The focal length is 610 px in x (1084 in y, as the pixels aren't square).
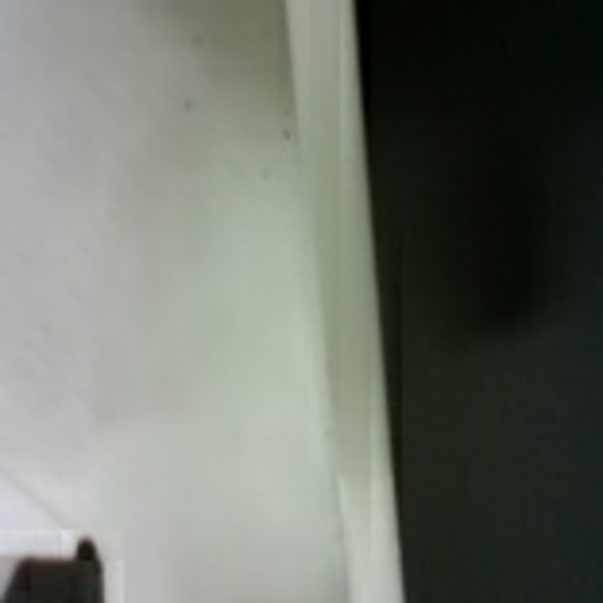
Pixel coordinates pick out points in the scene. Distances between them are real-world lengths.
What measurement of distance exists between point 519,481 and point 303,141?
0.054 m

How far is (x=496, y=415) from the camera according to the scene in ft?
0.346

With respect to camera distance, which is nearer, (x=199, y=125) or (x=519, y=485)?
(x=199, y=125)

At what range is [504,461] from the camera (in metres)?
0.108

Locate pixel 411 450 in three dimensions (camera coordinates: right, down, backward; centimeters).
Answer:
(1.9, 1.5, -10.6)

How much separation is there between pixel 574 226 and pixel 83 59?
3.04 inches

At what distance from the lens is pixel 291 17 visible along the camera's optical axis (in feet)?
0.276

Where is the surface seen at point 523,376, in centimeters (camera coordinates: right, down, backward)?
(3.8, 0.7, -10.4)

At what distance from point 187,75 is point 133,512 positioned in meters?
0.044

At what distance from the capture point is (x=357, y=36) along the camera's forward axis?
0.089m

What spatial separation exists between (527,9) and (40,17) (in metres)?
0.070

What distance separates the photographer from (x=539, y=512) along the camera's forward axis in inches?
4.37

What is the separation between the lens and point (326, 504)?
106mm

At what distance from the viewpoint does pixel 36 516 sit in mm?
104

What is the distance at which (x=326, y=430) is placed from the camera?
0.102m
